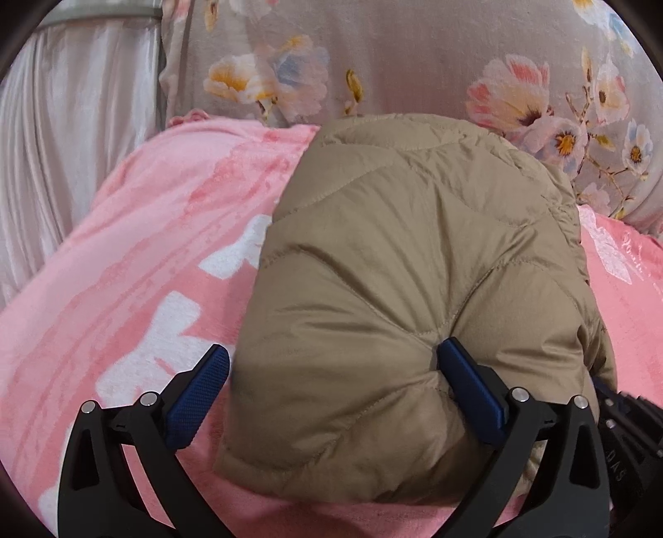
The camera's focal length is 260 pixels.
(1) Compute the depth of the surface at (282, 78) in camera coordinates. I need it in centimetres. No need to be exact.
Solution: 44
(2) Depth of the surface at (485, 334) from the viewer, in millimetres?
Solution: 95
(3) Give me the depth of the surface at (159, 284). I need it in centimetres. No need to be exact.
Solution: 18
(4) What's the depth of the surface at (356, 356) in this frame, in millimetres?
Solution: 90
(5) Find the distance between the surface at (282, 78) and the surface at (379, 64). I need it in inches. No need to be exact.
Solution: 8
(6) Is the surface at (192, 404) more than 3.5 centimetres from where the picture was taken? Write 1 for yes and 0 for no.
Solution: 1
